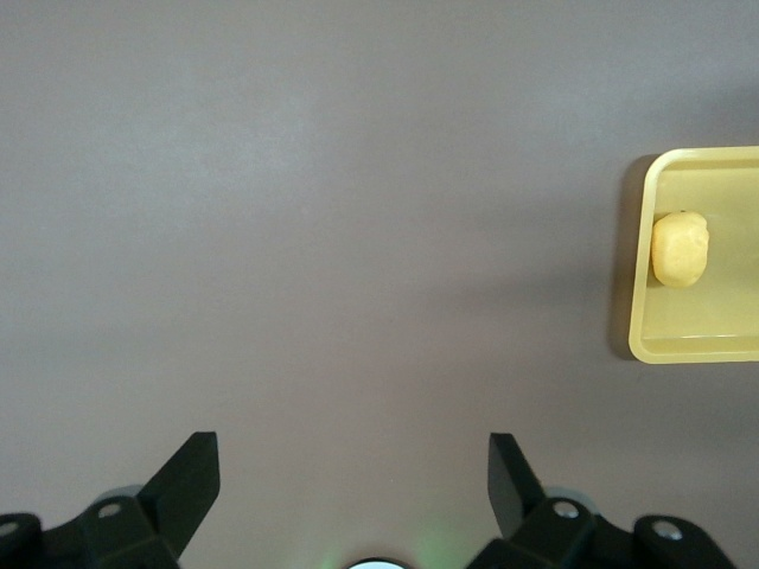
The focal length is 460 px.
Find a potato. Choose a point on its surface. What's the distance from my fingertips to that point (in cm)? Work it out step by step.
Where the fingertips would meet: at (354, 463), depth ≈ 16.4 cm
Potato: at (678, 248), depth ≈ 52.3 cm
Ahead = object depth - fingertip depth = 52.3 - 16.4 = 35.9 cm
Right of the fingertips ≈ 34.9 cm
Down from the fingertips ≈ -10.9 cm
Distance = sqrt(ahead^2 + right^2 + down^2) = sqrt(35.9^2 + 34.9^2 + (-10.9)^2) = 51.2 cm
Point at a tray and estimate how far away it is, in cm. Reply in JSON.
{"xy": [700, 349], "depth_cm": 58.3}
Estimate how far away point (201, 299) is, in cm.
59.1
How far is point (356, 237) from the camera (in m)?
0.57
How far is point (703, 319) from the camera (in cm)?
58.6
